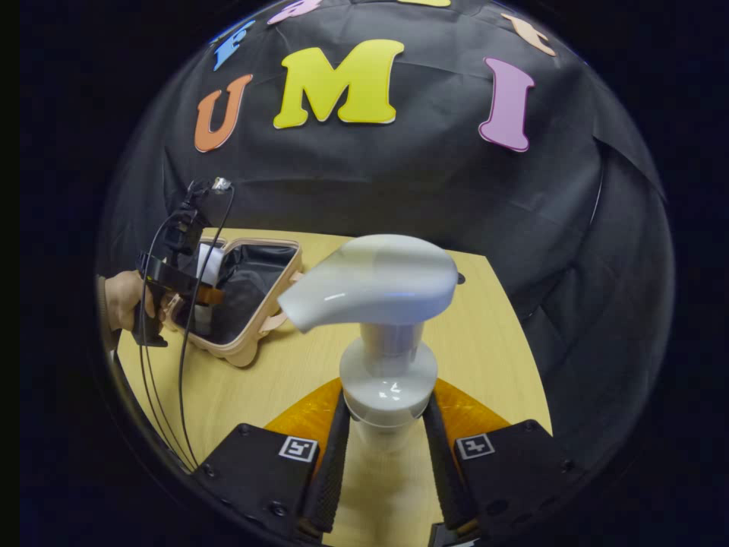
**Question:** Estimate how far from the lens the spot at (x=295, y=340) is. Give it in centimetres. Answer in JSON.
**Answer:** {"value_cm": 37.9}

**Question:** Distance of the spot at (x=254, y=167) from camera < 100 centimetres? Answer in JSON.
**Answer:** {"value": true}

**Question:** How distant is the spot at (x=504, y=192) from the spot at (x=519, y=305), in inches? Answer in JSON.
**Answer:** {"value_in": 21.0}

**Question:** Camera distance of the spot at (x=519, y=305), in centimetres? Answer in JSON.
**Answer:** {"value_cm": 78.9}

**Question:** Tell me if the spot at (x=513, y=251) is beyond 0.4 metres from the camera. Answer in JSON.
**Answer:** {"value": true}

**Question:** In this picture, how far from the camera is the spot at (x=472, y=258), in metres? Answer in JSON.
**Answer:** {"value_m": 0.660}

